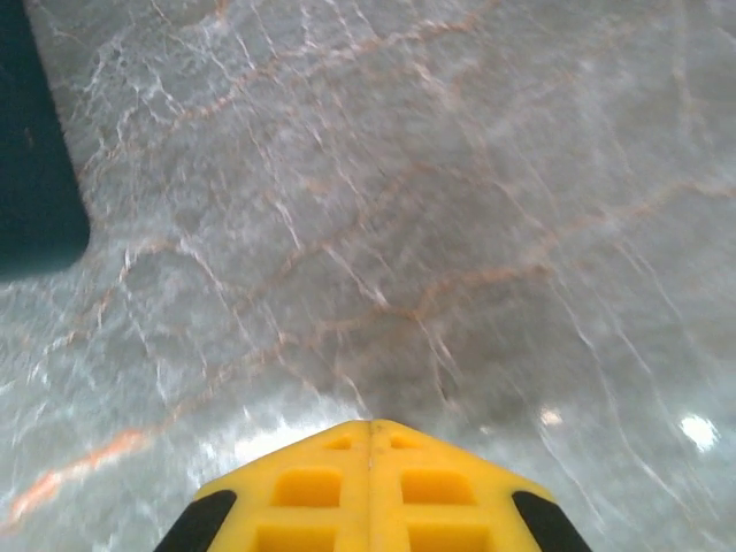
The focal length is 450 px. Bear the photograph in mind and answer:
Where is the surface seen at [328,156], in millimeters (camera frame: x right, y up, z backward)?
(-10, 26, -102)

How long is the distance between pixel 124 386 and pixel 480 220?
0.101m

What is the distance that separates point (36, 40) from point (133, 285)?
6.2 cm

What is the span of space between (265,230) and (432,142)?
0.143 feet

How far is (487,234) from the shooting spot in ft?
0.327

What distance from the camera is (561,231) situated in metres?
0.097

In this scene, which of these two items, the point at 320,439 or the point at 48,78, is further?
the point at 48,78

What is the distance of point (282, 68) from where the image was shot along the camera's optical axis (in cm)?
10.0

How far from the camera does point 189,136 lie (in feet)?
0.345

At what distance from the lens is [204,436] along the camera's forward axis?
0.118m

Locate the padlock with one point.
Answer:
(35, 150)

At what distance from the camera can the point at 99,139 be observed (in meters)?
0.108

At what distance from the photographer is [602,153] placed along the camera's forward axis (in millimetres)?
94

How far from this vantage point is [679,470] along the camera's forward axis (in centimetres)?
10.3

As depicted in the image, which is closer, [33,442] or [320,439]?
[320,439]

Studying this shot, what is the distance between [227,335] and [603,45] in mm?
106

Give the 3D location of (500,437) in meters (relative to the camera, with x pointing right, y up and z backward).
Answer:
(0.031, -0.040, -0.107)
